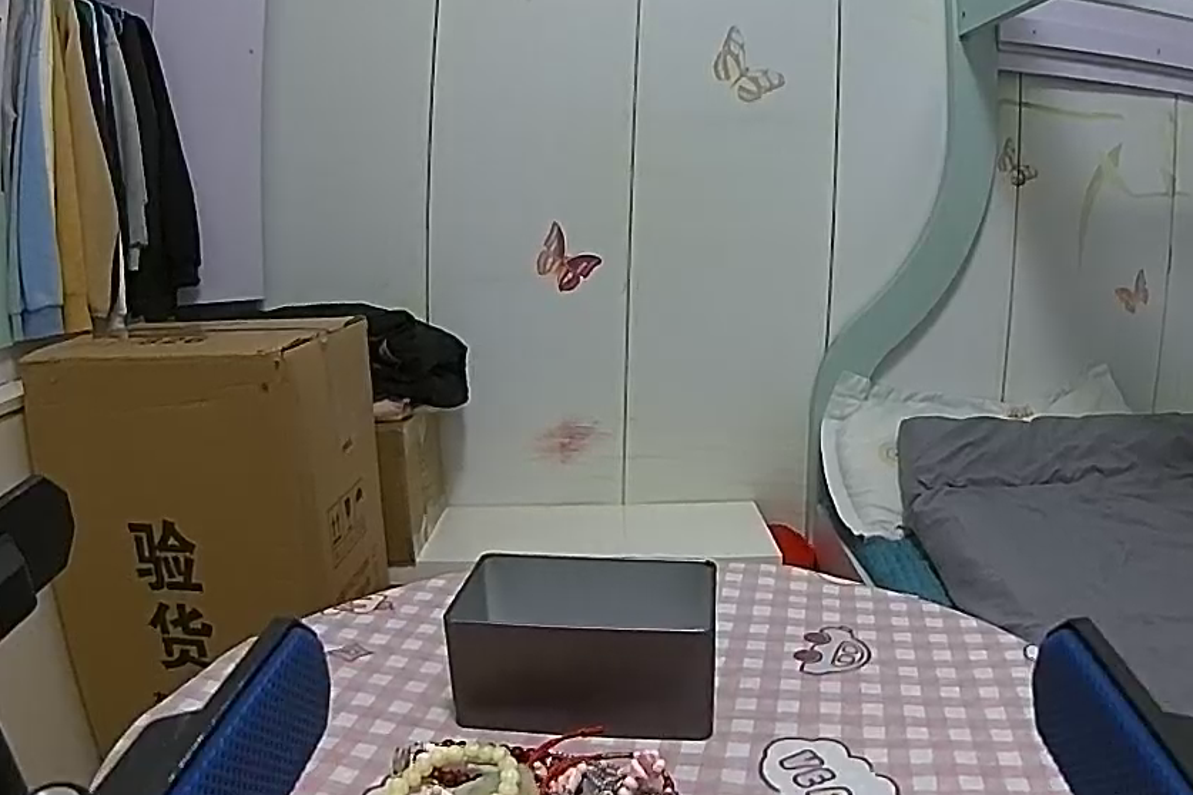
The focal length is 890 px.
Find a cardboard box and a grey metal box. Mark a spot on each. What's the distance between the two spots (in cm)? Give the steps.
Cardboard box: at (408, 440), depth ≈ 142.7 cm
Grey metal box: at (550, 640), depth ≈ 43.4 cm
Difference across the image ≈ 38.5 cm
Depth difference = 142.7 − 43.4 = 99.3 cm
Straight-line distance = √(difference across the image² + depth difference²) = √(38.5² + 99.3²) = 106.5 cm
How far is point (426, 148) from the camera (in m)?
1.62
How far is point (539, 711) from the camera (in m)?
0.44
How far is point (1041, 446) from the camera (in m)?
1.46
